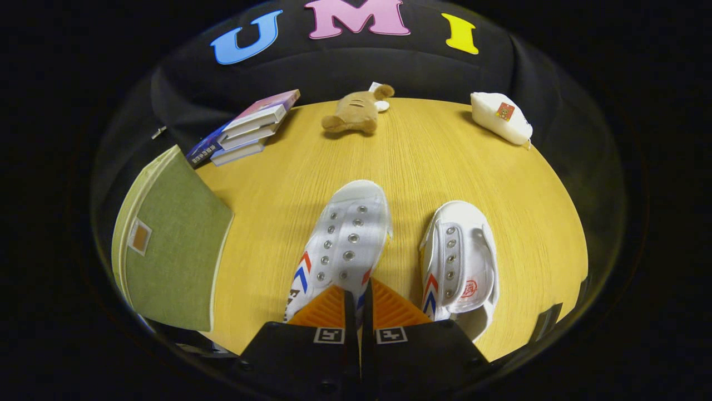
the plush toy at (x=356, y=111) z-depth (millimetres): 343
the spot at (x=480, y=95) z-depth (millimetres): 290
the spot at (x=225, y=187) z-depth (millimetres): 322
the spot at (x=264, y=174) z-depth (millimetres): 328
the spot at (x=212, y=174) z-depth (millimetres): 362
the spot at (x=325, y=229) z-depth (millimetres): 172
